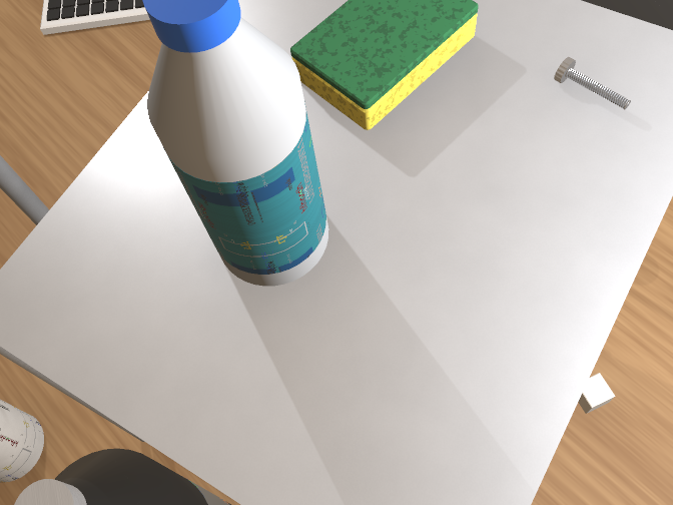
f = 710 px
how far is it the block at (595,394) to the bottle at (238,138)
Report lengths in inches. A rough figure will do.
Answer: About 18 inches, straight-line.
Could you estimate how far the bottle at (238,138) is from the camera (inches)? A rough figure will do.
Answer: Estimated at 10 inches.
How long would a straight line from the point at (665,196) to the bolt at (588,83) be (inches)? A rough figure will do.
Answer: 3 inches
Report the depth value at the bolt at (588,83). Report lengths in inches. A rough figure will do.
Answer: 16 inches, roughly.
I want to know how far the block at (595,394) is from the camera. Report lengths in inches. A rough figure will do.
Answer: That's 24 inches.
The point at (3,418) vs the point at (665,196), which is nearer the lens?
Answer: Looks like the point at (665,196).
